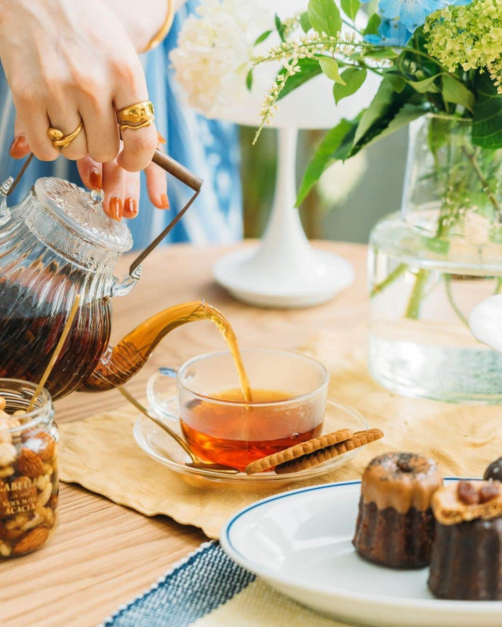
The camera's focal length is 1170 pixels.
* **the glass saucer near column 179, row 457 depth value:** 752 millimetres
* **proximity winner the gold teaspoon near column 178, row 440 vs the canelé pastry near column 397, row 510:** the canelé pastry
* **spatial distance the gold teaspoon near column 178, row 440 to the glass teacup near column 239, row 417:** 62 millimetres
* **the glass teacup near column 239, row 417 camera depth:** 716 millimetres
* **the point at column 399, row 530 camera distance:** 607 millimetres
